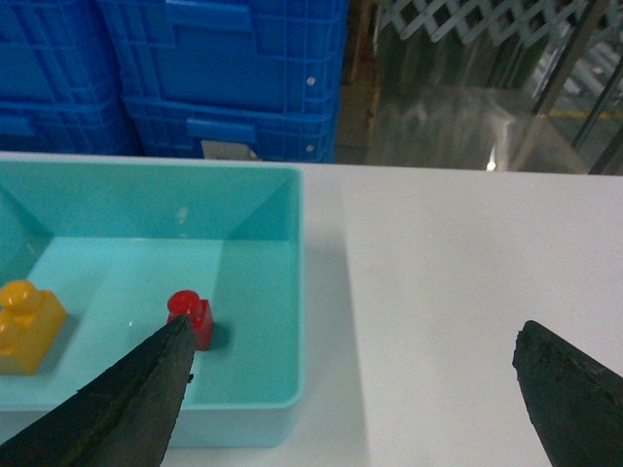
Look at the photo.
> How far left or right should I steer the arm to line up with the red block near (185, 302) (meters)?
Approximately 0.116 m left.
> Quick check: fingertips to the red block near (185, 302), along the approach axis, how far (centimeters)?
Approximately 16.8 cm.
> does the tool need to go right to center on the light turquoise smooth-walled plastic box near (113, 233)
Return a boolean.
false
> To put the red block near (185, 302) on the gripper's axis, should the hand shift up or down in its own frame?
For pointing at the red block near (185, 302), the required vertical shift in the gripper frame is down.
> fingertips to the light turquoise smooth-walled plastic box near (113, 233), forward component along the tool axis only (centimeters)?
29.8 cm.
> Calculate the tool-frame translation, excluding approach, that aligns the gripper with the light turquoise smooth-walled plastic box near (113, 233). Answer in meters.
It's 0.237 m left and 0.137 m down in the gripper's frame.
